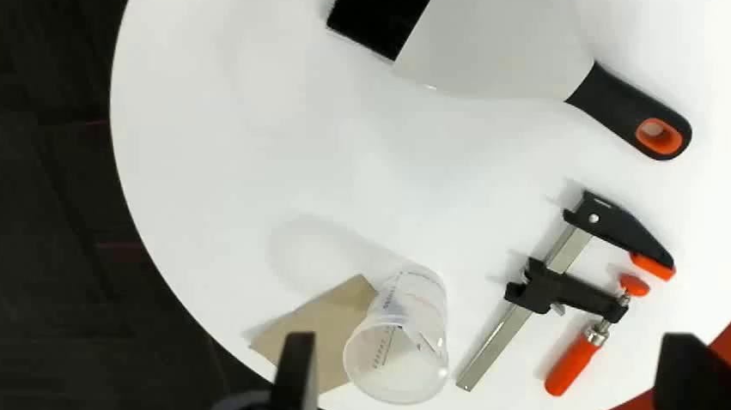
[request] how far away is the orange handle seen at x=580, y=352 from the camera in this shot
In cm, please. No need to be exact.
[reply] 63 cm.
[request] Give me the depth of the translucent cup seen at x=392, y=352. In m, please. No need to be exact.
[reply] 0.59 m.
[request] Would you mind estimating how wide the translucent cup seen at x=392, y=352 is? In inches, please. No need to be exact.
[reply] 3 in.
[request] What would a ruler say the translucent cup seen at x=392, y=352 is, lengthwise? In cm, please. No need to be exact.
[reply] 12 cm.
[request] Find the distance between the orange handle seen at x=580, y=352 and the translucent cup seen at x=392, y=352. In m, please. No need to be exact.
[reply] 0.19 m.
